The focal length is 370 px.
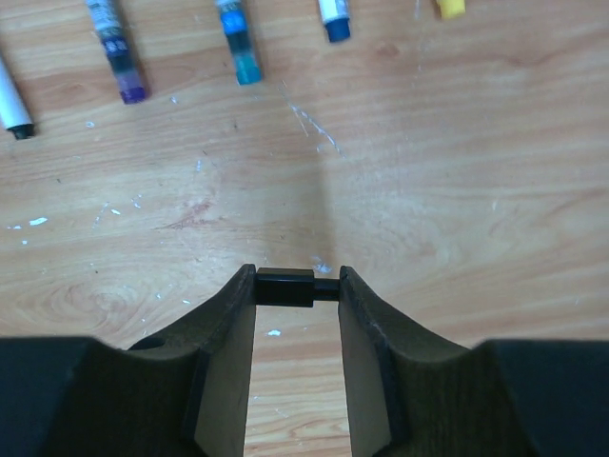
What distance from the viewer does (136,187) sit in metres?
0.169

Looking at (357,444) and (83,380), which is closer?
(83,380)

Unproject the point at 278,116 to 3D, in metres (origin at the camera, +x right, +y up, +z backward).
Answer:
(-0.010, 0.048, -0.161)

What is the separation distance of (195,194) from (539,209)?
0.160m

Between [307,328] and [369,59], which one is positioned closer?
[369,59]

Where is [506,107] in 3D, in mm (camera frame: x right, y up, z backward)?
(89, 52, -160)

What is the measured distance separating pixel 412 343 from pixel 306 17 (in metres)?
0.135

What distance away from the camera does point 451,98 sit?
0.521ft

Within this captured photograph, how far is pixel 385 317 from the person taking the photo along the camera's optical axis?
3.71 inches

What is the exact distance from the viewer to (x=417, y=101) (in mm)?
159

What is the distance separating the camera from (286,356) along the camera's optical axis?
19.1 centimetres

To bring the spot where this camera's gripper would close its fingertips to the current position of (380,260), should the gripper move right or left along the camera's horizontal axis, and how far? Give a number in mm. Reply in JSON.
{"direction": "right", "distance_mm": 44}

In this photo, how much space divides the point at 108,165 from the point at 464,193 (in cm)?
16.3

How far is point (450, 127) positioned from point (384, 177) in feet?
0.117

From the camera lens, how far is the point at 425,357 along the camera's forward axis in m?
0.064

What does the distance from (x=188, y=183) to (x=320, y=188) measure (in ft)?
0.197

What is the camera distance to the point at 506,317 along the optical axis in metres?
0.185

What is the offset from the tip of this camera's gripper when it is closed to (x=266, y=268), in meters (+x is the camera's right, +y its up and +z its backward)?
(-0.008, 0.001, -0.008)

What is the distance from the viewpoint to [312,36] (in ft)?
0.502

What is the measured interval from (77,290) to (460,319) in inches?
7.55

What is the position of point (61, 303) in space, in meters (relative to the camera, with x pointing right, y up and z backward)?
(-0.121, -0.039, -0.184)

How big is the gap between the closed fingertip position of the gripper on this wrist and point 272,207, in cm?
3.7

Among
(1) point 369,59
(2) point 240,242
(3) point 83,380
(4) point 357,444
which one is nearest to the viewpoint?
(3) point 83,380

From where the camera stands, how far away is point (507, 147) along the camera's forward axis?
0.164 meters

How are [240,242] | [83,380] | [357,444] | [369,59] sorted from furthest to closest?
1. [240,242]
2. [369,59]
3. [357,444]
4. [83,380]

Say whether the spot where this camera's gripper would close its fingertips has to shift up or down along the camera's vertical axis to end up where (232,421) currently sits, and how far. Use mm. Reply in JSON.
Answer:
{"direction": "down", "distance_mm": 31}

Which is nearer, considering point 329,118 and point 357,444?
point 357,444
